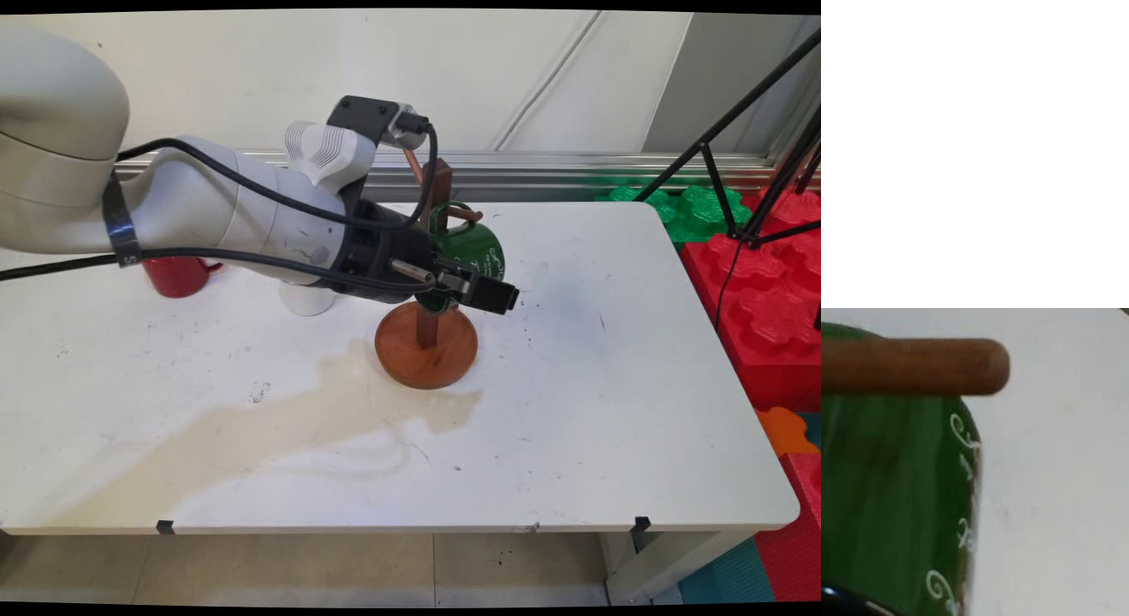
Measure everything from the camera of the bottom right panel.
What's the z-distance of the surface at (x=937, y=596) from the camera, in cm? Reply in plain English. Along the camera's viewing axis, the surface at (x=937, y=596) is 16.7 cm out.
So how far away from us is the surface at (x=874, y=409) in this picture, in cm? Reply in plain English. In camera coordinates, the surface at (x=874, y=409) has a depth of 18.4 cm.
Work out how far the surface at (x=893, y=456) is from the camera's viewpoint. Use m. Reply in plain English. Seen from the camera, the surface at (x=893, y=456) lies at a depth of 0.179 m.
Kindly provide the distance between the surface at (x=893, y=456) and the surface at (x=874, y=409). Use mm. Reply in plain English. The surface at (x=874, y=409) lies at a distance from the surface at (x=893, y=456) of about 12 mm.
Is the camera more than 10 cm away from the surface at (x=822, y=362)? yes
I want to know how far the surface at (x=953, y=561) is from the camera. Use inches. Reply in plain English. The surface at (x=953, y=561) has a depth from the camera of 7.0 in.
